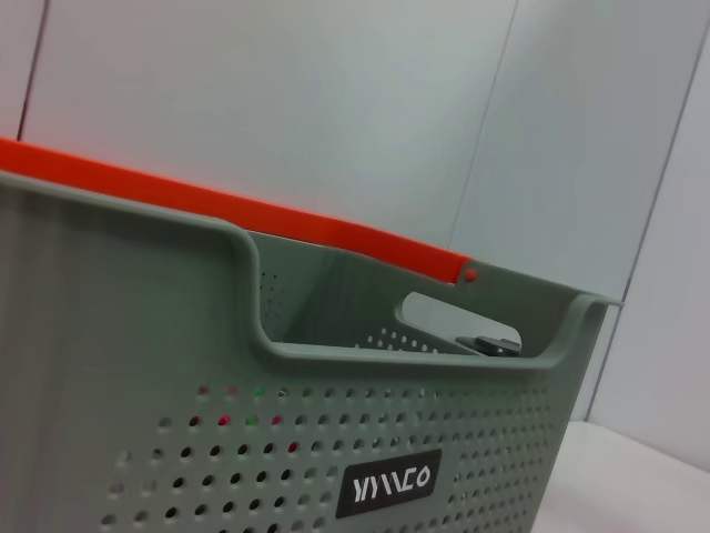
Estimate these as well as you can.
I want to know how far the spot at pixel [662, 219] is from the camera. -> It's roughly 91.1 centimeters from the lens.
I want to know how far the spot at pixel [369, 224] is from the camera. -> It's roughly 59.6 centimeters from the lens.
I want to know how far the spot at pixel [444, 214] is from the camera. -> It's roughly 65.5 centimeters from the lens.
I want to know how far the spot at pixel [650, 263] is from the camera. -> It's roughly 91.6 centimeters from the lens.
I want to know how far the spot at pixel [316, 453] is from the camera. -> It's roughly 24.8 centimeters from the lens.
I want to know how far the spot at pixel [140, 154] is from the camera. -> It's roughly 45.2 centimeters from the lens.
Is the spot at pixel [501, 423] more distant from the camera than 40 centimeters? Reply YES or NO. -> NO
